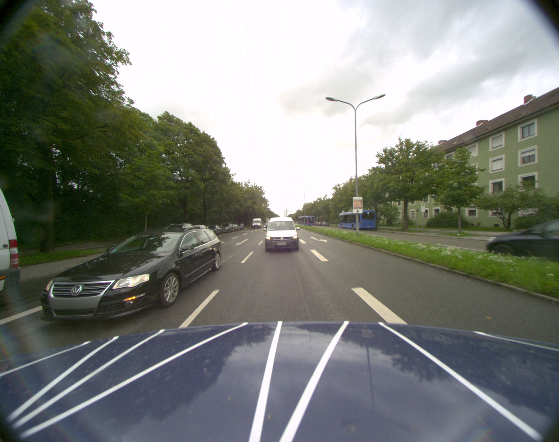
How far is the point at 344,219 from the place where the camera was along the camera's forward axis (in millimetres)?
39799

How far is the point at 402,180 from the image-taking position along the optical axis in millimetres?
27276

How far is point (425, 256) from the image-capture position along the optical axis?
264 inches

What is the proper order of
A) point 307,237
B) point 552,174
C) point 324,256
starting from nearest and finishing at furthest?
point 324,256, point 307,237, point 552,174

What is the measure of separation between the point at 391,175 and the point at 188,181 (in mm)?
25345

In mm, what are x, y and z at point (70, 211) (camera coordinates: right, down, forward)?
(-17116, -965, 16018)

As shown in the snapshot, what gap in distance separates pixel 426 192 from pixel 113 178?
98.9 feet

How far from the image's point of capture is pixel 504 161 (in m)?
24.4

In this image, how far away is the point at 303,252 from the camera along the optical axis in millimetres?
10509

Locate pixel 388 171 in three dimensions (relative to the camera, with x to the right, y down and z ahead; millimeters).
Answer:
(13767, -6638, 25168)

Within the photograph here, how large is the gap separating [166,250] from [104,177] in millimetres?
13246

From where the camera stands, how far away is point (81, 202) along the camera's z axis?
56.8 feet

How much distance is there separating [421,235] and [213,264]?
23540 mm

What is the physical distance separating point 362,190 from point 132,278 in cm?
3339

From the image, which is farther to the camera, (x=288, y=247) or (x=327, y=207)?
(x=327, y=207)

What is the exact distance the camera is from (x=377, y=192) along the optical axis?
29427mm

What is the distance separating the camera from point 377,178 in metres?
28.5

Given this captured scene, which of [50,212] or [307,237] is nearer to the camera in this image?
[50,212]

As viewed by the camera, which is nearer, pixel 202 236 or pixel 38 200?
pixel 202 236

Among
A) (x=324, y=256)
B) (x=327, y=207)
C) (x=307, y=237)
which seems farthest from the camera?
(x=327, y=207)

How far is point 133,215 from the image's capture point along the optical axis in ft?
75.4

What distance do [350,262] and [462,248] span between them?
808 cm

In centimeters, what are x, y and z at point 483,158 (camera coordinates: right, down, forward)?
(2785, -894, 2700)
